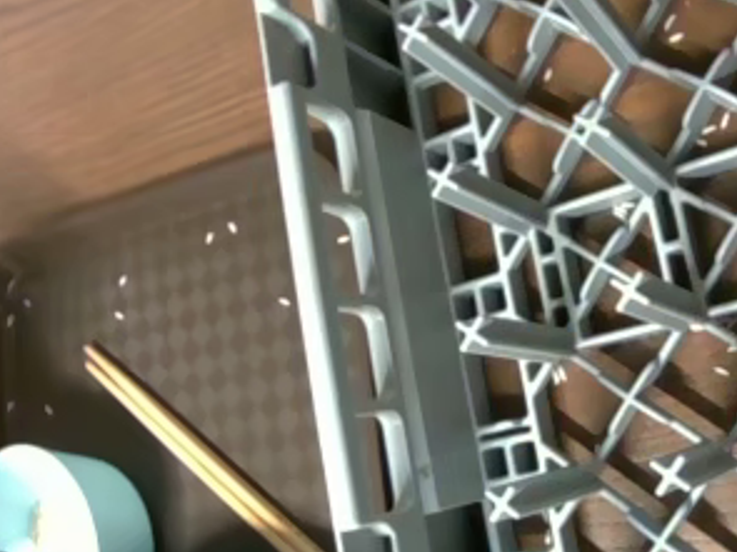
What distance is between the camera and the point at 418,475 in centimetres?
29.5

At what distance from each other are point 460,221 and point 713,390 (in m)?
0.131

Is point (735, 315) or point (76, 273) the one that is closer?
point (735, 315)

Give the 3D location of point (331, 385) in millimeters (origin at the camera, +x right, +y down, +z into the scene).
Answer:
(-12, 37, 274)

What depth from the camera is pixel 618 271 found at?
29.9 cm

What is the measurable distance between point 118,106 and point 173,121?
0.160 feet

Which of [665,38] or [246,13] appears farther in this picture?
[246,13]

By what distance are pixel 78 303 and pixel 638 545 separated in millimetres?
354

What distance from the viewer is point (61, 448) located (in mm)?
500

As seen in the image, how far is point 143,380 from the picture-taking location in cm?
46.8

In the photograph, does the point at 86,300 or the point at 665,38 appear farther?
the point at 86,300

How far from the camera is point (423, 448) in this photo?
11.84 inches

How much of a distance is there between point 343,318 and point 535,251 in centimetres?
8.3

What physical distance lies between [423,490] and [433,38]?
0.528 ft

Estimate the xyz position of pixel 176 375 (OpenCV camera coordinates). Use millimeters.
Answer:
(-102, 55, 452)

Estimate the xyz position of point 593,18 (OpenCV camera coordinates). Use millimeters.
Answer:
(77, -88, 276)

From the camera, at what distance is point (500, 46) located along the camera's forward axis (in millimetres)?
360

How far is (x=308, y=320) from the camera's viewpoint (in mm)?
281

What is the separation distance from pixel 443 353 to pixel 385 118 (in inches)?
4.00

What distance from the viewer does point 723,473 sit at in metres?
0.262

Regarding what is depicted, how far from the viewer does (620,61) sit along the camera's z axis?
308mm

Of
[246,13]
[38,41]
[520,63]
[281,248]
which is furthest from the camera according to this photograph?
[38,41]

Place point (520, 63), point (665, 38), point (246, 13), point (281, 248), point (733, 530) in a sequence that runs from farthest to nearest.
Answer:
1. point (246, 13)
2. point (281, 248)
3. point (520, 63)
4. point (665, 38)
5. point (733, 530)
